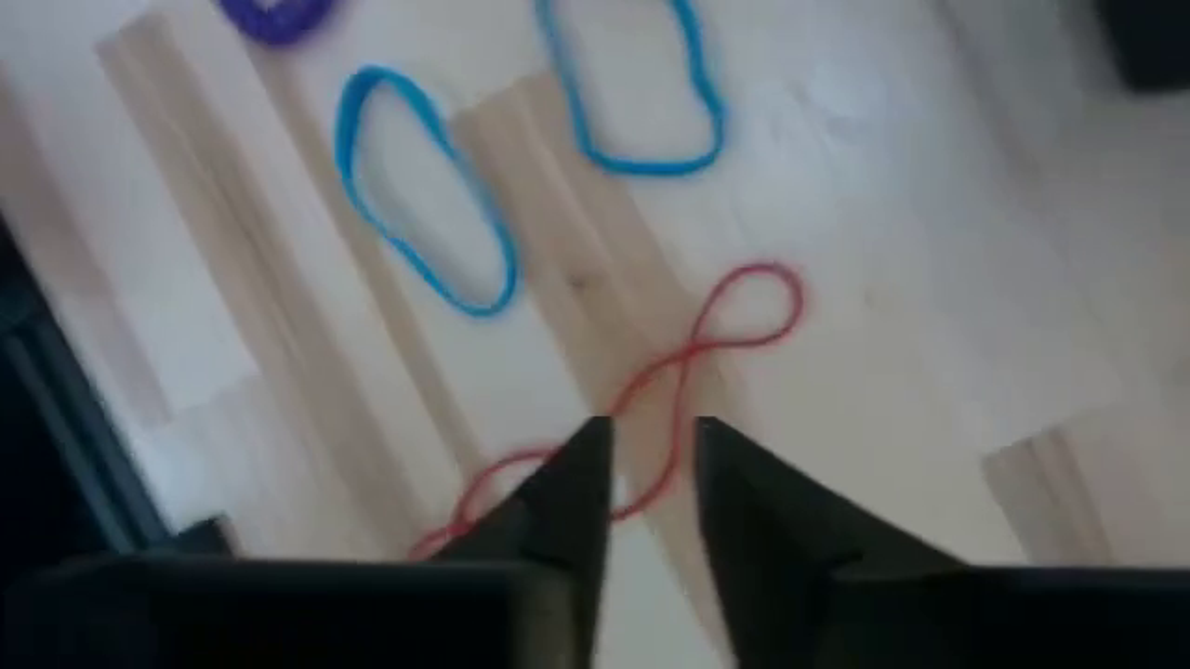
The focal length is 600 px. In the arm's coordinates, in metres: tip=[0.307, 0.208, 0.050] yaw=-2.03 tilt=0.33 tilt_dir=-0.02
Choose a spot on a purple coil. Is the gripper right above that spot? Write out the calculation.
Purple coil: pixel (266, 28)
Where the gripper would land: (666, 390)
Gap right in the picture ~ -0.114 m
Gap up in the picture ~ 0.103 m
Picture right, in the arm's axes = (cos(yaw), sin(yaw)) = (cos(-2.03), sin(-2.03)) = (-0.443, -0.896)
Picture up, in the arm's axes = (-sin(yaw), cos(yaw)) = (0.896, -0.443)
Move = gap right * picture right + gap up * picture up = -0.114 * (-0.443, -0.896) + 0.103 * (0.896, -0.443) = (0.143, 0.057) m
Target = tip + move = (0.307, 0.208) + (0.143, 0.057) = (0.450, 0.265) m
Distance to move = sqrt(0.143**2 + 0.057**2) = 0.154 m
Lined up (within 0.02 m)? 0.154 >= 0.02, so no
